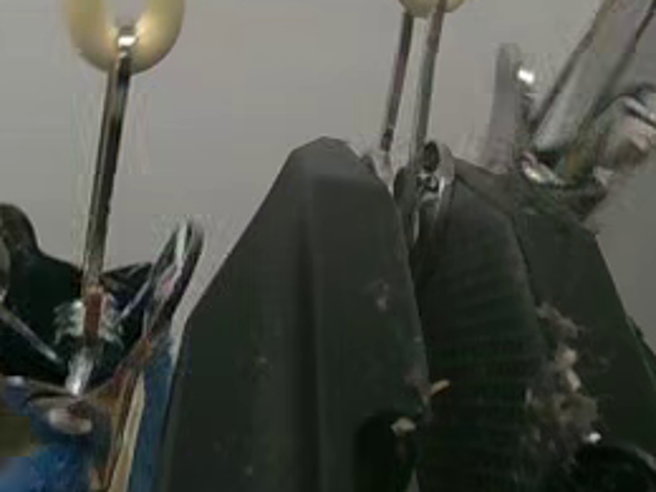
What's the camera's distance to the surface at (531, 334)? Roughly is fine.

~71 millimetres.

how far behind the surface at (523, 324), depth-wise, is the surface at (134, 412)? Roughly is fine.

~29 millimetres.

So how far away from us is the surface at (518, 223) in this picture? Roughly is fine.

~81 millimetres.

